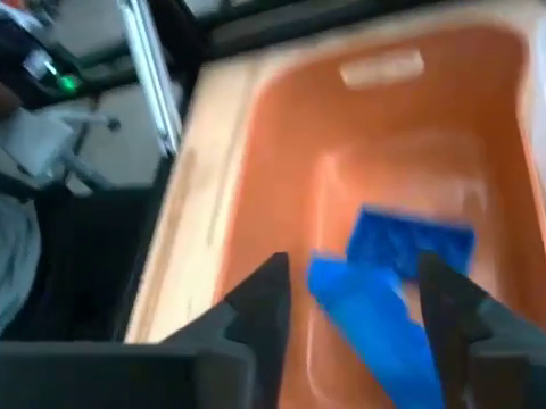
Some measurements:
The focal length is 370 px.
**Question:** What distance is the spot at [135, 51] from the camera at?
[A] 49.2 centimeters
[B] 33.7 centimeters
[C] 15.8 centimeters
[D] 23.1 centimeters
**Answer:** [B] 33.7 centimeters

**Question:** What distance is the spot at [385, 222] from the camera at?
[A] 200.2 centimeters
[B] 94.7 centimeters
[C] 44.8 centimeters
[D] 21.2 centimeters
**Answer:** [D] 21.2 centimeters

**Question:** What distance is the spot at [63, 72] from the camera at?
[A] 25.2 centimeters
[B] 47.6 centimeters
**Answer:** [B] 47.6 centimeters

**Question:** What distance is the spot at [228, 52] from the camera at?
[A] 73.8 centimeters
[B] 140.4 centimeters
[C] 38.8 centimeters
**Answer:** [C] 38.8 centimeters

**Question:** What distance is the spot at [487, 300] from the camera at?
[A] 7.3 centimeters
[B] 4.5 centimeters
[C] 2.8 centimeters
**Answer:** [A] 7.3 centimeters

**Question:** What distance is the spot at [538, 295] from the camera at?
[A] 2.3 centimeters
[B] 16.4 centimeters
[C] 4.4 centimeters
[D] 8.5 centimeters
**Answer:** [B] 16.4 centimeters

